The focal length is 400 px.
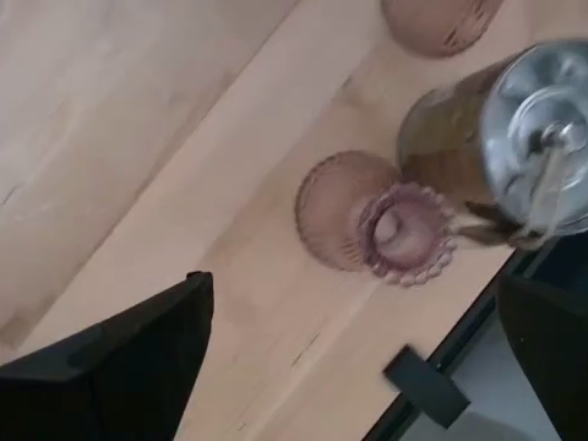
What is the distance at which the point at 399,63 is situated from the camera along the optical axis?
22.6cm

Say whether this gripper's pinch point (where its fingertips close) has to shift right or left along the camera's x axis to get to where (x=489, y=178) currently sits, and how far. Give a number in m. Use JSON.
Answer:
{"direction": "right", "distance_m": 0.057}

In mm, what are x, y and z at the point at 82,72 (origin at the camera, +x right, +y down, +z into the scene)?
(-106, -75, 208)

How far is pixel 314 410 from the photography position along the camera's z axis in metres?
0.247

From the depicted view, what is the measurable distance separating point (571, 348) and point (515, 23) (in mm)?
228

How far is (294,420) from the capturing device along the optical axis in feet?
0.810

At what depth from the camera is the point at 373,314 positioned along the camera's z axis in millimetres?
244

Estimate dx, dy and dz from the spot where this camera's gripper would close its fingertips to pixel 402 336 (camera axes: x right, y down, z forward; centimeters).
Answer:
(5.1, 5.4, 14.0)

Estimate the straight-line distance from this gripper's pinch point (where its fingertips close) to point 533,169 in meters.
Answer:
0.092

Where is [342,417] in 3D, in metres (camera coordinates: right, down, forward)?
(0.031, 0.126, 0.250)

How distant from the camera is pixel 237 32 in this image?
0.214 meters

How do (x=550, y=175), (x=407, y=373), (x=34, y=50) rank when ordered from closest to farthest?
1. (x=550, y=175)
2. (x=34, y=50)
3. (x=407, y=373)

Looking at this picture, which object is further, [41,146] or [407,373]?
[407,373]

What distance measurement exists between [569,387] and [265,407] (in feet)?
0.653

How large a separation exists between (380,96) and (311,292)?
122 millimetres

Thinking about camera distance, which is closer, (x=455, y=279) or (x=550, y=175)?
(x=550, y=175)

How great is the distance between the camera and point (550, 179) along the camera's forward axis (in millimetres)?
147

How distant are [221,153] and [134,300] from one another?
0.310ft

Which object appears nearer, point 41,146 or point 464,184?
point 464,184

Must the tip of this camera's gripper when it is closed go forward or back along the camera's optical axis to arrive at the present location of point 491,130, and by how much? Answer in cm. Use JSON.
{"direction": "forward", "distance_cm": 3.7}

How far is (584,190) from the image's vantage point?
0.149 m

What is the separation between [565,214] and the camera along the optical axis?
0.149 metres

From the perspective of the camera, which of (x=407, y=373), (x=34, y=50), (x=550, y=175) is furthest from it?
(x=407, y=373)

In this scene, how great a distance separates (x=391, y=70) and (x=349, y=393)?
19.9cm

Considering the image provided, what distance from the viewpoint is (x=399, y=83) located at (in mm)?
228

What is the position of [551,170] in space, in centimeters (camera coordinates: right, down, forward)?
(10.0, -1.9, 14.6)

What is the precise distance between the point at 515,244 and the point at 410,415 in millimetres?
154
